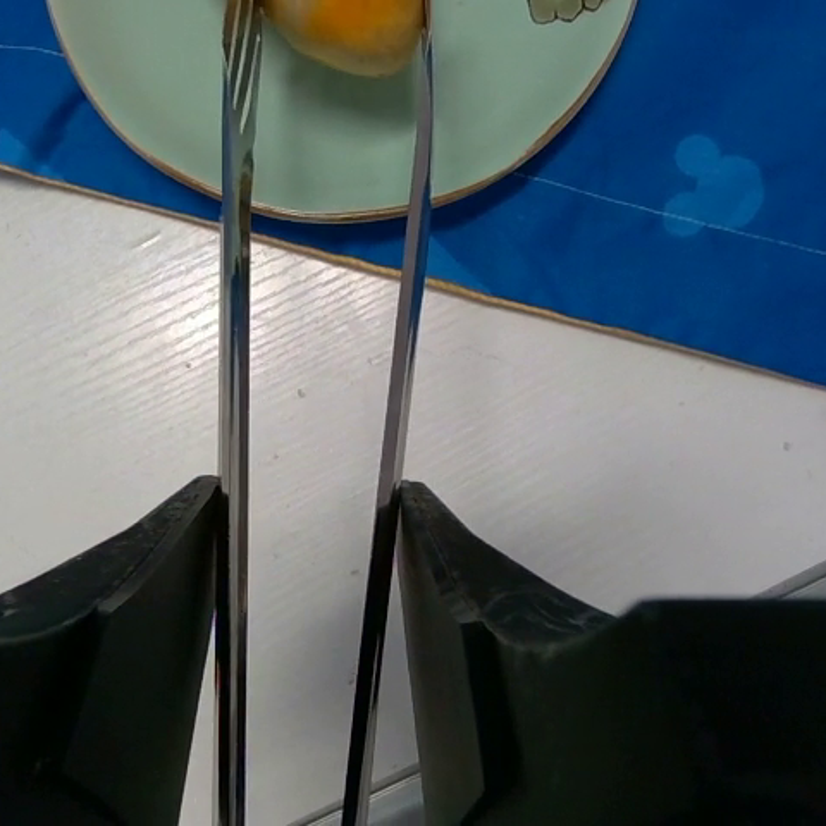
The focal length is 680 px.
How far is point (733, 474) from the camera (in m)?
0.23
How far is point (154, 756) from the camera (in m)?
0.10
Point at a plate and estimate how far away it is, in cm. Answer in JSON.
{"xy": [314, 172], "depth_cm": 22.6}
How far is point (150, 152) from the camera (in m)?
0.22
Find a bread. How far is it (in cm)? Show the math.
Position in the image: (346, 26)
Edge pixels: (286, 38), (417, 38)
Size in pixels = 417 - 286 = 131 px
Real size ≈ 4.0 cm
Distance from the camera = focal length · real size / size in pixels = 680 · 4.0 / 131 = 20.8 cm
